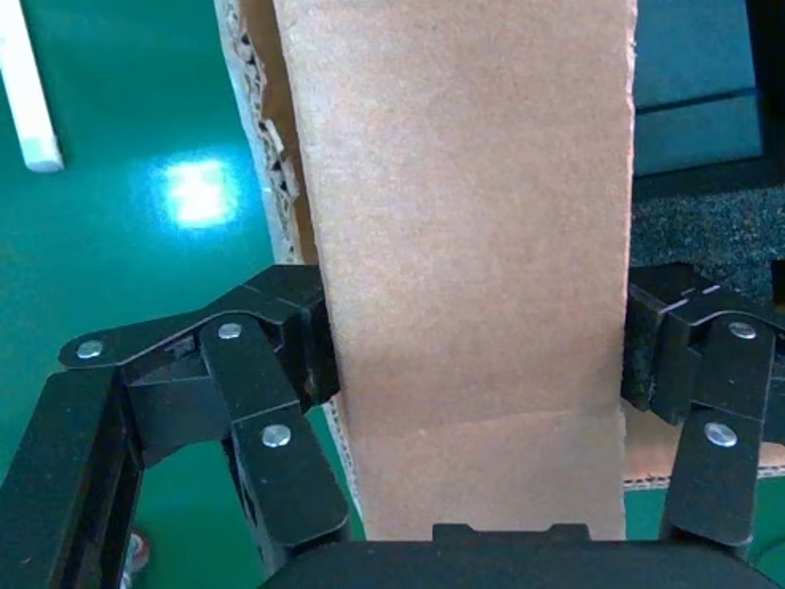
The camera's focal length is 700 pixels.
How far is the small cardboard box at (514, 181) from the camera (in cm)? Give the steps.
Real size ~ 5.4 cm
Edges: (307, 181), (627, 181)
Size in pixels = 627 - 307 = 320 px
Distance from the camera = focal length * real size / size in pixels = 700 * 5.4 / 320 = 11.8 cm
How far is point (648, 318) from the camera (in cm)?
12.8
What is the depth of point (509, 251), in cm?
12.3
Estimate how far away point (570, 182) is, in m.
0.119
